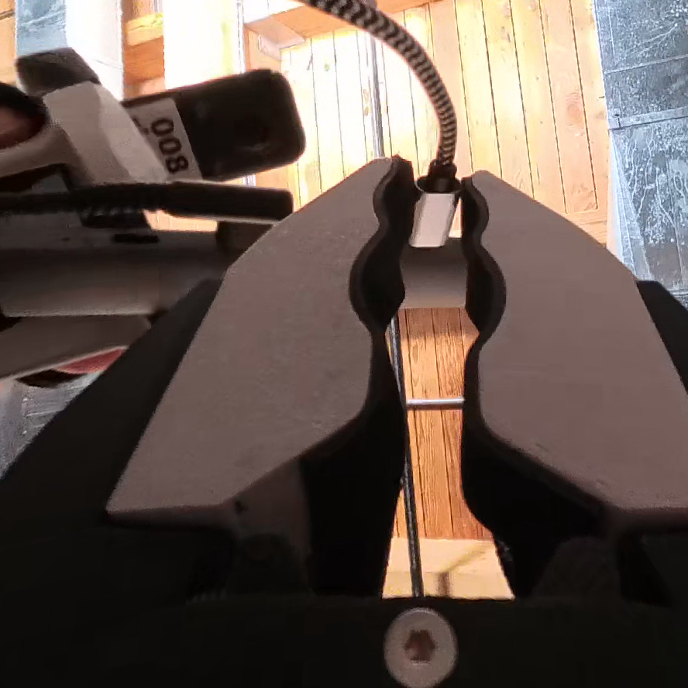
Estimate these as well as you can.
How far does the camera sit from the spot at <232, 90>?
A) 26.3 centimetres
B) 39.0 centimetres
A)
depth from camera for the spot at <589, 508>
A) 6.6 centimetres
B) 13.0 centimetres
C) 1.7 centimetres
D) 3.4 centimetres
A)
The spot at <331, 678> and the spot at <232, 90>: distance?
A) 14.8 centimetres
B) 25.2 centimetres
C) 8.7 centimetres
B)
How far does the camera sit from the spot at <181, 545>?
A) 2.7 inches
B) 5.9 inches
A)
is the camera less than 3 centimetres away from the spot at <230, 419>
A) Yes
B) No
B)
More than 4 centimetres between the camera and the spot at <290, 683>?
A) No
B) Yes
B)
